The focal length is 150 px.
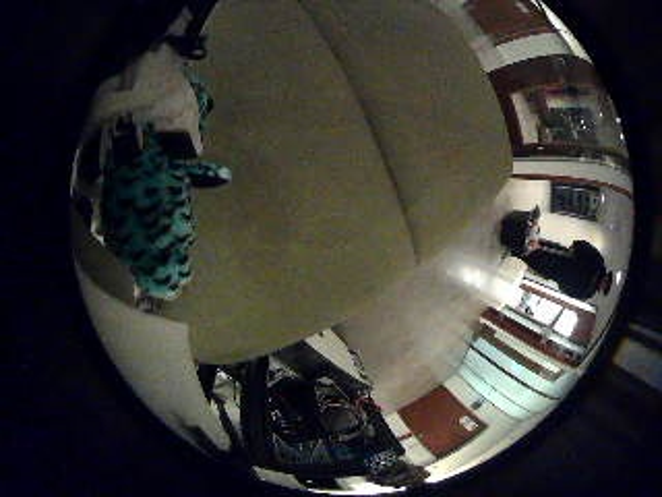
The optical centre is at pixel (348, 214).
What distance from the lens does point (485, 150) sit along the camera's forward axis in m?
0.294

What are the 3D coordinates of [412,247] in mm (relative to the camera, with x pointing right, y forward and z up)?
(106, 249, -59)

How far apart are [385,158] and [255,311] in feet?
0.947

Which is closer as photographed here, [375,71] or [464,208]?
[375,71]

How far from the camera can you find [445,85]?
23.0 centimetres

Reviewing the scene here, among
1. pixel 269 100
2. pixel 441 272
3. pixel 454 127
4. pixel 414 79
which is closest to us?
pixel 269 100

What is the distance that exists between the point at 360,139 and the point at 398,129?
0.065 meters

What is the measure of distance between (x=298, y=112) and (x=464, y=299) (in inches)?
74.90

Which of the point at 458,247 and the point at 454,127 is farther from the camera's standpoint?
the point at 458,247

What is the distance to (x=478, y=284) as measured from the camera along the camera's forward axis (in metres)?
1.284

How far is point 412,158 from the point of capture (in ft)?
0.728

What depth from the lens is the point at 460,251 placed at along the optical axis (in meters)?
1.035

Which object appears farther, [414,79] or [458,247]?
[458,247]

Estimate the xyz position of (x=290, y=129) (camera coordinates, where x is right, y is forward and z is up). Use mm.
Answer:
(-71, 163, 98)

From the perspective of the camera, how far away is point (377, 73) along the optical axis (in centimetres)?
18.4

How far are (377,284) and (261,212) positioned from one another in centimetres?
20.1

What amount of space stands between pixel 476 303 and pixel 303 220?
7.581 feet

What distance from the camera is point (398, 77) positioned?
19.6cm

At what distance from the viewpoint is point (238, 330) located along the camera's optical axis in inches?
6.71

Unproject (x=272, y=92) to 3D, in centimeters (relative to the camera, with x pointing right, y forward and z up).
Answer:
(-9.7, 14.7, 14.9)

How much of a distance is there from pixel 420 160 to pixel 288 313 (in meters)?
0.311

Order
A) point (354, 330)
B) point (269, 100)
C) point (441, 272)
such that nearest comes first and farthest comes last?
point (269, 100)
point (354, 330)
point (441, 272)

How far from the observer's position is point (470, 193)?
287 millimetres
